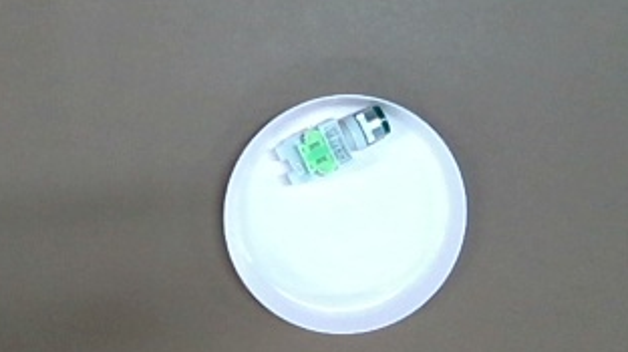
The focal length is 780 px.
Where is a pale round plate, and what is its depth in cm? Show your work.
Pixel: (345, 252)
Edges: (224, 214), (465, 214)
Size in pixels = 465 - 224 = 241 px
Actual size ≈ 18.3 cm
Depth = focal length * actual size / size in pixels = 780 * 18.3 / 241 = 59.2 cm
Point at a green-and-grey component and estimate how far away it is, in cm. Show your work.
Pixel: (317, 151)
Edges: (286, 166), (388, 119)
Size in pixels = sqrt((388 - 286)^2 + (166 - 119)^2) = 112 px
Actual size ≈ 8.2 cm
Depth = focal length * actual size / size in pixels = 780 * 8.2 / 112 = 57.1 cm
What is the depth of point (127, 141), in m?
0.603
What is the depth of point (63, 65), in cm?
59.5
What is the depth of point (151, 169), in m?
0.606
